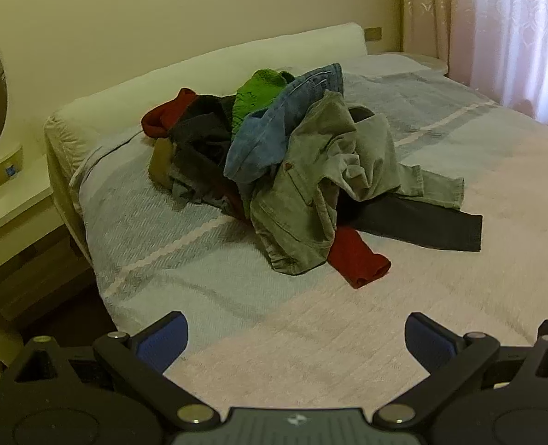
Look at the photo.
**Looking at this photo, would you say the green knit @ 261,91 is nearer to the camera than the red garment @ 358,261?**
no

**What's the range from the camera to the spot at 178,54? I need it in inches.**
49.4 inches

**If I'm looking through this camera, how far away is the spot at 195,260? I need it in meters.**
0.695 meters

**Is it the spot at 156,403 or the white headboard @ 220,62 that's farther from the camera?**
the white headboard @ 220,62

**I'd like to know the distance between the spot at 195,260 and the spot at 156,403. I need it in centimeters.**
64.7 centimeters

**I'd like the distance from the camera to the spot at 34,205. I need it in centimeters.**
90.2 centimeters

